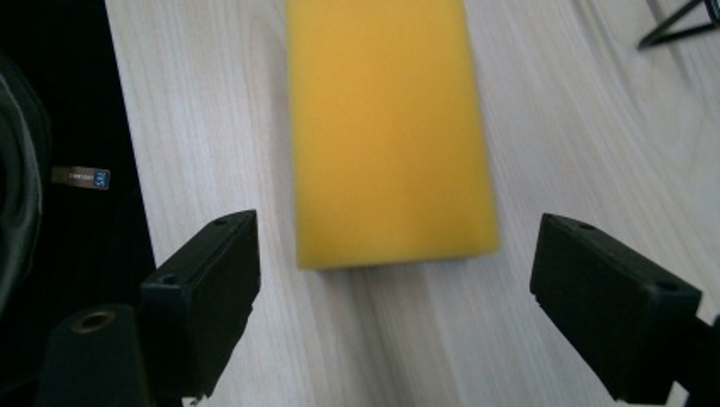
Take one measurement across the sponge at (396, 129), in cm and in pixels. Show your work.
Physical size ~ 7.1 cm
Edges: (293, 135), (481, 125)
Apparent size = sqrt((481 - 293)**2 + (135 - 125)**2) = 188 px
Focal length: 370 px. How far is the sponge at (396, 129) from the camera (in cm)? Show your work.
Depth = focal length * physical size / apparent size = 370 * 7.1 / 188 = 14.0 cm
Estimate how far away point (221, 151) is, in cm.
16.6
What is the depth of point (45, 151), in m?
0.235
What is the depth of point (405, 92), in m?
0.135
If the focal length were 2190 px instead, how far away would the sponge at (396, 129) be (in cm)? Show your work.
Depth = focal length * physical size / apparent size = 2190 * 7.1 / 188 = 82.7 cm
